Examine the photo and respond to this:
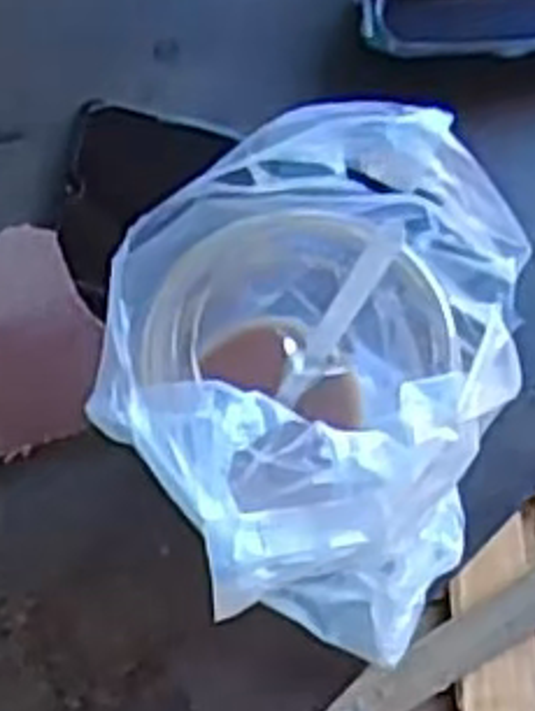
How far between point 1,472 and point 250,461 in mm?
148

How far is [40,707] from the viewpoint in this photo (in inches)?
18.11

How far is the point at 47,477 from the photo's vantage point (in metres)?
0.48

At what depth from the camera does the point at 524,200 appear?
20.45 inches

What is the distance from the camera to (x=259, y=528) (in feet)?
1.10

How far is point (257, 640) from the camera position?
18.70 inches

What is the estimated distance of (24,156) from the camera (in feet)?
1.66

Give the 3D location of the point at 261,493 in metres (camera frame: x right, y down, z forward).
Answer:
(-0.002, 0.037, 0.356)

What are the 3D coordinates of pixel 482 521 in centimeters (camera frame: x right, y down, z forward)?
(7.9, 6.1, 48.7)

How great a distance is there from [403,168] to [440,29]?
0.565ft

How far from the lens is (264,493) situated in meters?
0.36

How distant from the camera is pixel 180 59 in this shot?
0.52 metres

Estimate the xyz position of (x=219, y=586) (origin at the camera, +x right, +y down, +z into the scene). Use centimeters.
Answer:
(-1.2, 5.8, 33.2)

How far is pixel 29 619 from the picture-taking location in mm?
467

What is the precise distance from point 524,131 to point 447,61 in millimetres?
40

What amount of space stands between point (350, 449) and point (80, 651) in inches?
6.82
